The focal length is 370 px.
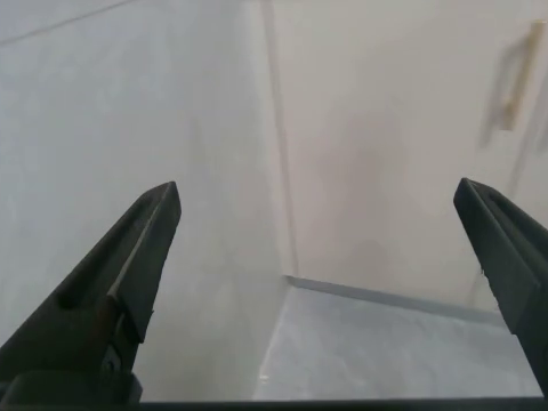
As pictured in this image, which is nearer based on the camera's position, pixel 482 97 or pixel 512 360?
pixel 482 97

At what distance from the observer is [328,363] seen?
88.2 cm

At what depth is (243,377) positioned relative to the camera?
79.8 cm

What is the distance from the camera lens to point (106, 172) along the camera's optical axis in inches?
14.65

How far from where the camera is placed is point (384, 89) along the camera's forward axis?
59.0cm

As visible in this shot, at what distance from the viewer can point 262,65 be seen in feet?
2.008

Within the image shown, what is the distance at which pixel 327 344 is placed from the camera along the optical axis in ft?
3.022

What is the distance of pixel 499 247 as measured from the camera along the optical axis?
4.29 inches

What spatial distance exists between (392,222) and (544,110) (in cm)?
32.0

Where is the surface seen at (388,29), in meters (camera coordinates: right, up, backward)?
(0.168, 0.258, -0.535)

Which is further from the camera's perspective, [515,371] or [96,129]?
[515,371]

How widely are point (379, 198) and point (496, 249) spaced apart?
2.039ft

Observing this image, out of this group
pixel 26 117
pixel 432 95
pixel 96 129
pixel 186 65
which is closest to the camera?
pixel 26 117

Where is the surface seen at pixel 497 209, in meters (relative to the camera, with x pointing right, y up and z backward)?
(0.074, -0.001, -0.118)

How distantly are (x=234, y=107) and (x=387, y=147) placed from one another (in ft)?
0.899

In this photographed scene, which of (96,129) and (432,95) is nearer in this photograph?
(96,129)

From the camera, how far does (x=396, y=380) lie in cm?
82.9

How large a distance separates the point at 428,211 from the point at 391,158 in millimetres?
136

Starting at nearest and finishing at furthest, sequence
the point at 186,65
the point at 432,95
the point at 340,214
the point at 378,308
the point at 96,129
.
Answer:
1. the point at 96,129
2. the point at 186,65
3. the point at 432,95
4. the point at 340,214
5. the point at 378,308

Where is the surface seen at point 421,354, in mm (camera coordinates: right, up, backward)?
(356, -359, -868)

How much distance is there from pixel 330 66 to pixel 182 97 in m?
0.262

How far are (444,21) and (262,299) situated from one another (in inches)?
24.62

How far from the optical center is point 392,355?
874mm
